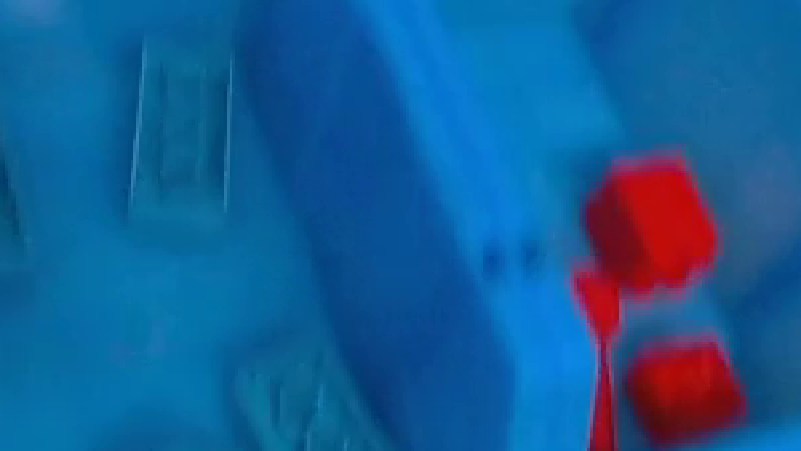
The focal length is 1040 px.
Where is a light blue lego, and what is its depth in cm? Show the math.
Pixel: (180, 180)
Endpoints: (138, 132), (229, 137)
Size in pixels = √((229 - 138)² + (137 - 132)²) = 91 px
Physical size ≈ 3.0 cm
Distance from the camera = focal length · physical size / size in pixels = 1040 · 3.0 / 91 = 34.3 cm
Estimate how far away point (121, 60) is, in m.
0.375
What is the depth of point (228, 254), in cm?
35.9
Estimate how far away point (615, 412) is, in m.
0.370
